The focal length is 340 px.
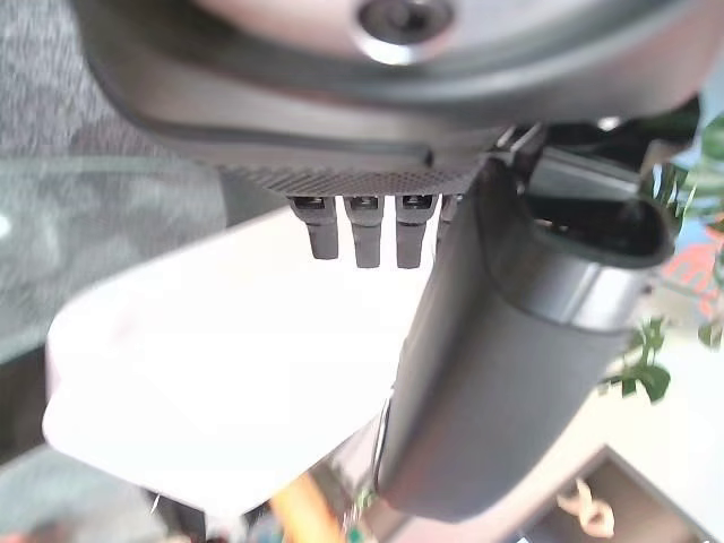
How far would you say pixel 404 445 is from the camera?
0.280ft

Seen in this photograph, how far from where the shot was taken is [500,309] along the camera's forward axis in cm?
5.7

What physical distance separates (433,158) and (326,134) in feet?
0.067

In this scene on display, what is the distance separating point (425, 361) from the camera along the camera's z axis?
0.073 meters

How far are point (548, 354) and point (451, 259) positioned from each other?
2.4 centimetres

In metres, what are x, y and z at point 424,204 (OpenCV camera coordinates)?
(0.016, -0.031, 0.128)

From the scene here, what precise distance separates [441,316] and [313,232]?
0.097 metres

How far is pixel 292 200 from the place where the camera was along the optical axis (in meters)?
0.124

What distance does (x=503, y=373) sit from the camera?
0.206 feet

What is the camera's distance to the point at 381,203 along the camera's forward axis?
13.5 centimetres

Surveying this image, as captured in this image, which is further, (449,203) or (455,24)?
(449,203)

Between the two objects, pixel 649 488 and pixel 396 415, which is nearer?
pixel 396 415

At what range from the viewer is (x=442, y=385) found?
0.232 ft

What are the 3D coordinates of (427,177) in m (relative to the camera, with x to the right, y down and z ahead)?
(0.010, -0.024, 0.075)

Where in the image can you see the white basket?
(227, 385)

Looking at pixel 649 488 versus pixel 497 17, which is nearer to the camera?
pixel 497 17

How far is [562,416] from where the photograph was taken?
6.7cm

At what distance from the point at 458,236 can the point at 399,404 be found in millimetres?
46
